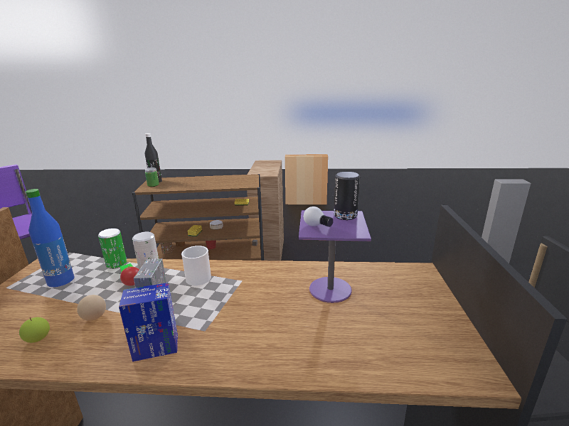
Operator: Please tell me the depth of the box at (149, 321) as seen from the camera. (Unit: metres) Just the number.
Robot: 0.742
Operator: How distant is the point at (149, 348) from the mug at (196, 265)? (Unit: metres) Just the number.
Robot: 0.292
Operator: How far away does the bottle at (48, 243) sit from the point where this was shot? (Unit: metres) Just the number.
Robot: 0.998
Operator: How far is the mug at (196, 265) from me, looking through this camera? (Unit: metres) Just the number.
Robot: 1.016
